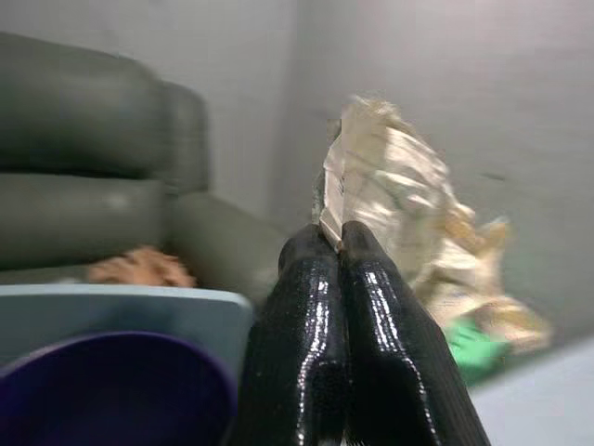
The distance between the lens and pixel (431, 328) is 63mm.
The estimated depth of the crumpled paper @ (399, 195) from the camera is 151mm.
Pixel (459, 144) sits 884mm from the camera.
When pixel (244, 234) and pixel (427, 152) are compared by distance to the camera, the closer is pixel (427, 152).
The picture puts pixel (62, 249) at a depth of 933mm.
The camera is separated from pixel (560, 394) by 298mm.
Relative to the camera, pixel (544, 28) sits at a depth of 788mm.
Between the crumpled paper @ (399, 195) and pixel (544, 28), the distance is 882mm.
